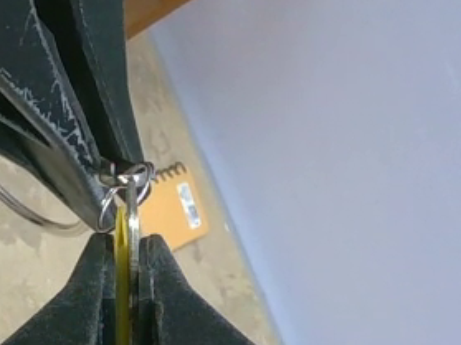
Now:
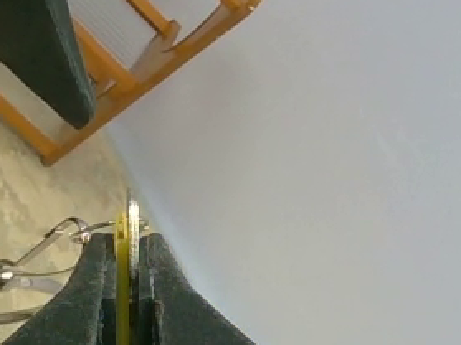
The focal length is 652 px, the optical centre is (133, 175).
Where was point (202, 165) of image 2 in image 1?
[248, 77]
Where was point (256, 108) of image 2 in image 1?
[316, 20]
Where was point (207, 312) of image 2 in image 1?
on the gripper
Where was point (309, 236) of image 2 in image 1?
[355, 163]
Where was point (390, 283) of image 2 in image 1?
[435, 219]
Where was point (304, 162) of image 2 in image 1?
[361, 84]
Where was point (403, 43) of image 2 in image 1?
out of view
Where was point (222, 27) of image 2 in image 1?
out of view
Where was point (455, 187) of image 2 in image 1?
out of view
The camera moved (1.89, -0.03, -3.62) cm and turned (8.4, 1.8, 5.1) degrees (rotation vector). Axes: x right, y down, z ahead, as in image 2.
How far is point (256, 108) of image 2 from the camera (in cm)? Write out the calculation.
Match in image 1: (316, 20)
Lens distortion: small
Without the rotation = (316, 20) rotated by (-8.4, -1.8, -5.1) degrees = (280, 105)
Shift in x = 280 - 256 = 24 px
Pixels from centre = 280 - 133 = 147 px
Depth = (focal length * move right - pixels from centre * move ahead) / shift = (652 * 1.89 - 147 * (-3.62)) / 24 = (1232.28 - (-532.14)) / 24 = 1764.42 / 24 = 73.5 cm
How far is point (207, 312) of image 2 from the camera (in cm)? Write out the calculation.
Match in image 1: it moves with the camera, so can't triangulate
Depth ≈ 9.6 cm
